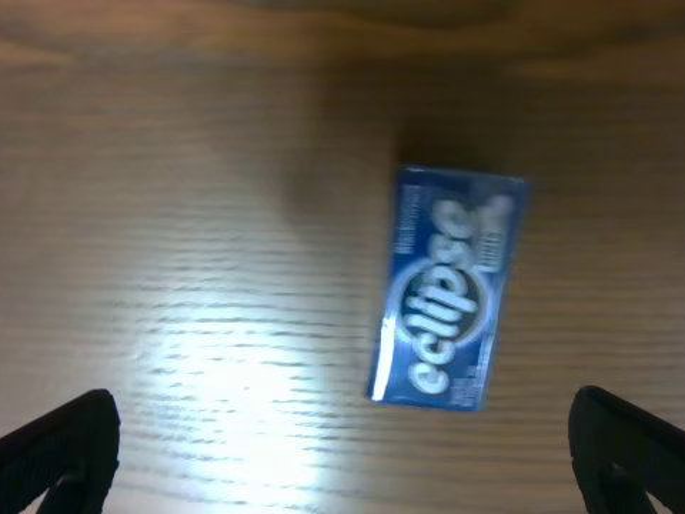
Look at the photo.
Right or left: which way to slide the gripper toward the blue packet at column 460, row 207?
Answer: To center on the blue packet at column 460, row 207, the arm must translate right.
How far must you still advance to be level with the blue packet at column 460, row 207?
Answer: Looking down the gripper's axis, the fingertips are behind the blue packet at column 460, row 207 by 0.055 meters.
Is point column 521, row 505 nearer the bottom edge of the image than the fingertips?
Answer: Yes.
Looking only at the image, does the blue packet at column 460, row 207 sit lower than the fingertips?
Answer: No.
